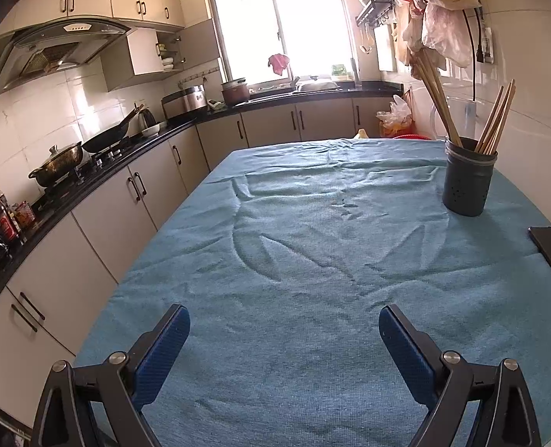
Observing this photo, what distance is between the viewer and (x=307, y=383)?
0.481 ft

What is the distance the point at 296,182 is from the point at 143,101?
1.973 m

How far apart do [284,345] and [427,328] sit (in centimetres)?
12.5

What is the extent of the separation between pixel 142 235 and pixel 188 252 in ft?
3.021

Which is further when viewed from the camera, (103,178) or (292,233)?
(103,178)

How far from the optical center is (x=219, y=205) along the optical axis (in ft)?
1.334

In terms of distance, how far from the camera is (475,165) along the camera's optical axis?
223 mm

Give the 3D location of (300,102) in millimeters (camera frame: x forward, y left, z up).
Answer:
(1382, -152, 776)

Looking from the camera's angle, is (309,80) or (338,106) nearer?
(338,106)

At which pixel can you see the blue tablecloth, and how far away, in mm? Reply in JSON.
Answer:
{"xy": [306, 252], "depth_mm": 272}

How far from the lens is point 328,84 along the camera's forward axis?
1.435 m

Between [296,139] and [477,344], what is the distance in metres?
1.548

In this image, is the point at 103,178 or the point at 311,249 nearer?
the point at 311,249

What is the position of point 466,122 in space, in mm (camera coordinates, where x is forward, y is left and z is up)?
(384, -436, 245)

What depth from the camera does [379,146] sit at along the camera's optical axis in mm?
538

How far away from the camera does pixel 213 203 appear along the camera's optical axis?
1.381ft

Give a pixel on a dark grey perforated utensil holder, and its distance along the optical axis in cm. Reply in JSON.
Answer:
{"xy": [468, 176], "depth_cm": 23.9}

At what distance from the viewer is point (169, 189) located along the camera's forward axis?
1288 mm

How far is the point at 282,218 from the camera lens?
339 mm
